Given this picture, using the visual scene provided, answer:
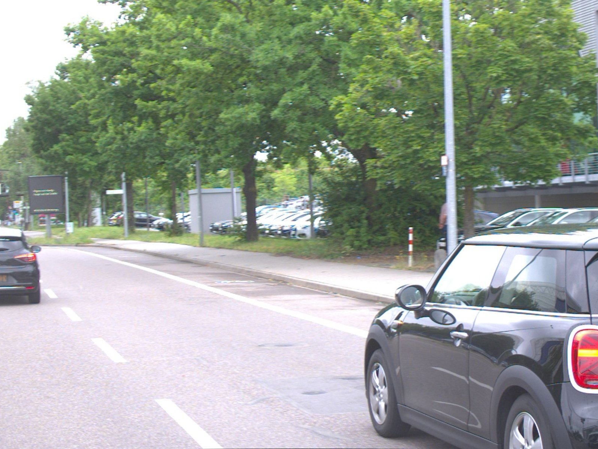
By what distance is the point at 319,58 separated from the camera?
33766 mm

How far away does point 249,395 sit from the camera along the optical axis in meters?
11.4

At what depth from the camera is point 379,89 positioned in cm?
2723

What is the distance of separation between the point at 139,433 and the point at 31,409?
5.32ft

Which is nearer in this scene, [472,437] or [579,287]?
[579,287]

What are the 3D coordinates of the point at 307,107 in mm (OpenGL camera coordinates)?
(234, 3261, -35854)

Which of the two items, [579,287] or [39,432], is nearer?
[579,287]

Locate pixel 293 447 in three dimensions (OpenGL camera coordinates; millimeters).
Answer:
(-37, -1489, -8617)

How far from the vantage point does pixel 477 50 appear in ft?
90.3

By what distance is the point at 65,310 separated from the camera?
73.8ft

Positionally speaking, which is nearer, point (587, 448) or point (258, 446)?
point (587, 448)

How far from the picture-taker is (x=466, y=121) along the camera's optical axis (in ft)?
88.3

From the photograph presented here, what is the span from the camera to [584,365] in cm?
567

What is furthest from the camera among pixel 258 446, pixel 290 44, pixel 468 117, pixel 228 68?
pixel 228 68

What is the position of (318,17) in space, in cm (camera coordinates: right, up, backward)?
(53, 545, -3401)

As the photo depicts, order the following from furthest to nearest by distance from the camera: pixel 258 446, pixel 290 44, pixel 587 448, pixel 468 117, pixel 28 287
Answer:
pixel 290 44
pixel 468 117
pixel 28 287
pixel 258 446
pixel 587 448

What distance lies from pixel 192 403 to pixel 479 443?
13.7 ft

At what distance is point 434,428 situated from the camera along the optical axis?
788 centimetres

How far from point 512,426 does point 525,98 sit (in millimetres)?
25490

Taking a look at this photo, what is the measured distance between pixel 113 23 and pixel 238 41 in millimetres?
13950

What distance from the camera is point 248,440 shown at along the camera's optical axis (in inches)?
352

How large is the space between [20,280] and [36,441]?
45.3 ft

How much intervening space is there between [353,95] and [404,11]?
2477 mm
